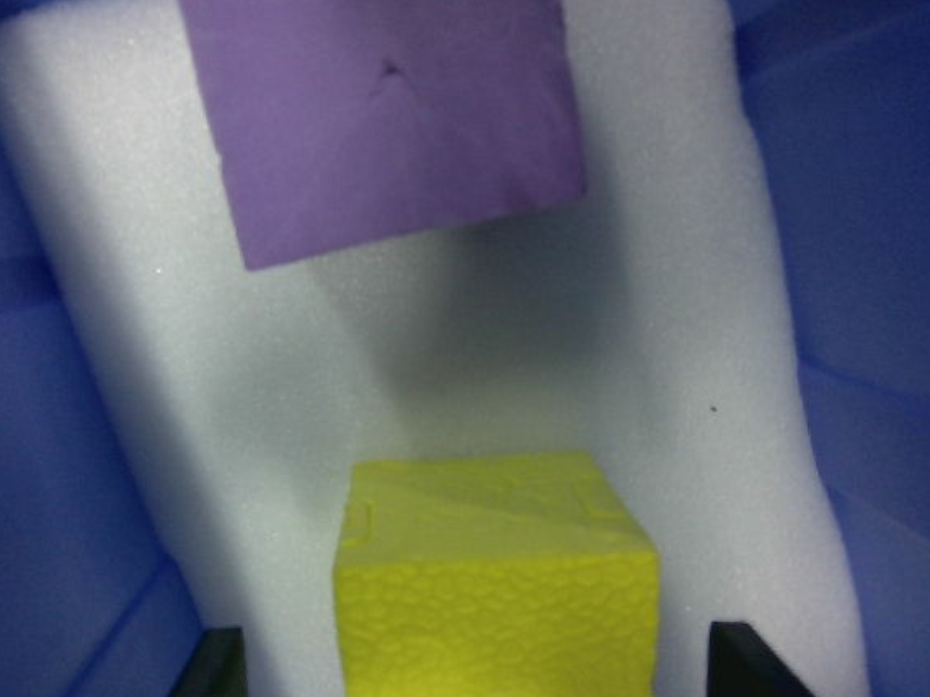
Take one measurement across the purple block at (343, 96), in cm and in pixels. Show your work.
True span: about 5.7 cm
Edge pixels: (211, 125), (563, 49)
Span in the image = sqrt((563 - 211)^2 + (125 - 49)^2) = 360 px
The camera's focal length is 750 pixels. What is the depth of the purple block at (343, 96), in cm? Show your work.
Distance = focal length * true span / span in the image = 750 * 5.7 / 360 = 11.9 cm
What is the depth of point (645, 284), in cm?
18.3
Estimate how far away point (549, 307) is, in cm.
18.5
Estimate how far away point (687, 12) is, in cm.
17.4
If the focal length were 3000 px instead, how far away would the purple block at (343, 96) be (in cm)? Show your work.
Distance = focal length * true span / span in the image = 3000 * 5.7 / 360 = 47.5 cm
